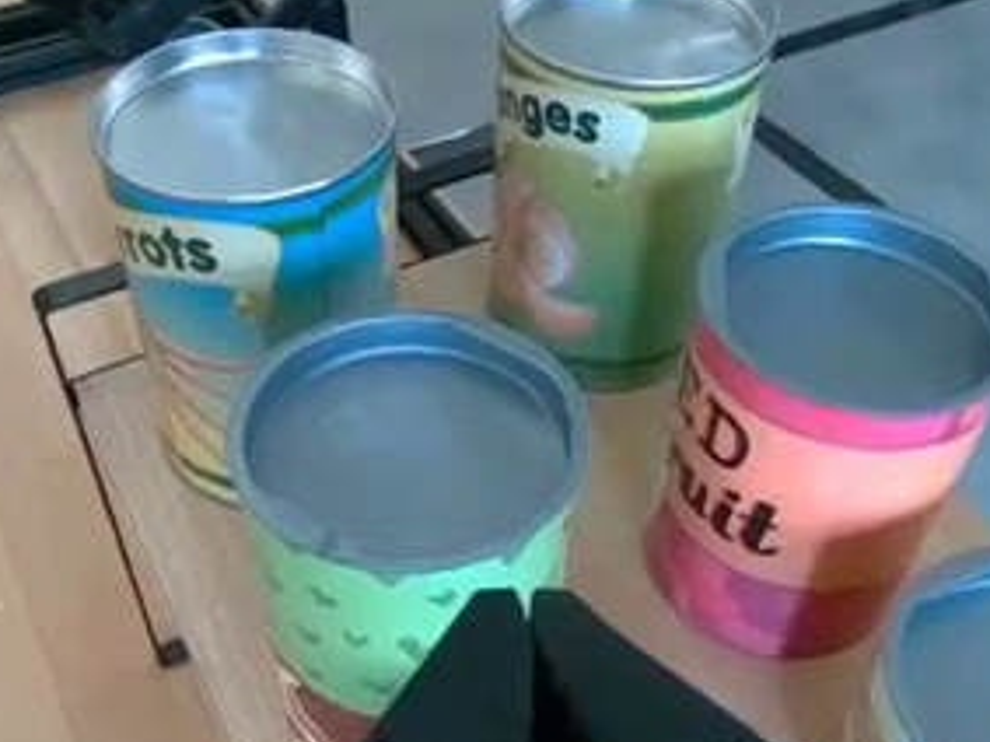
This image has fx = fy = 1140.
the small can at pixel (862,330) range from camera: 230 millimeters
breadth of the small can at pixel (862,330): 57 millimeters
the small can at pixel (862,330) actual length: 102 millimeters
